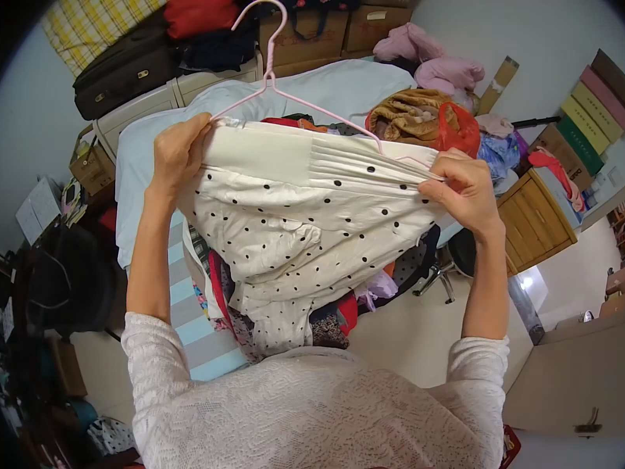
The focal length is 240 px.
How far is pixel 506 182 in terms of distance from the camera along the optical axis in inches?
37.83

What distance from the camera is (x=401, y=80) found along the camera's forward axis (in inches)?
38.72

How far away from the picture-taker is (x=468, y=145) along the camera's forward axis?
74.6 centimetres

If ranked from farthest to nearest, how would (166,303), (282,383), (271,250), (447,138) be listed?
(447,138) > (271,250) > (166,303) > (282,383)

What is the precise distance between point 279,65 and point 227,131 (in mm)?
1136

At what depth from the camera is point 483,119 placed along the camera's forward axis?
99.7 centimetres

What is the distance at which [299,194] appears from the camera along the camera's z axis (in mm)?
286

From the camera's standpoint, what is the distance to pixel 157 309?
0.286 meters

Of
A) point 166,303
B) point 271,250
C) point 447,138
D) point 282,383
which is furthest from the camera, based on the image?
point 447,138

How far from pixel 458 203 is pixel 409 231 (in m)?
0.086

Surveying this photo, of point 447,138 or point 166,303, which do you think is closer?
point 166,303

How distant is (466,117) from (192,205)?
3.252 feet

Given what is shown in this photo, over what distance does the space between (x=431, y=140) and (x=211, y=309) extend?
38.50 inches

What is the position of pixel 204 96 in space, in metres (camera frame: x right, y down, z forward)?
(-0.518, -0.653, 0.921)

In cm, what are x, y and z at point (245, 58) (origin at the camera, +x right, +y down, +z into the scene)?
(-32.6, -81.5, 86.0)

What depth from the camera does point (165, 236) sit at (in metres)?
0.290

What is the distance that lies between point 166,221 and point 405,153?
1.040 feet

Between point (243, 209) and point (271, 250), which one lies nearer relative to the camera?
point (243, 209)

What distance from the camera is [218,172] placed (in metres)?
0.293

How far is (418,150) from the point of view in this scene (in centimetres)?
25.2

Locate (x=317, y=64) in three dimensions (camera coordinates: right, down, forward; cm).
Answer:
(0.8, -94.9, 109.3)

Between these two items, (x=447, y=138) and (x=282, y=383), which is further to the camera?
(x=447, y=138)

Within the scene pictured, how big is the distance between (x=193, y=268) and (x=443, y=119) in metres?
1.066
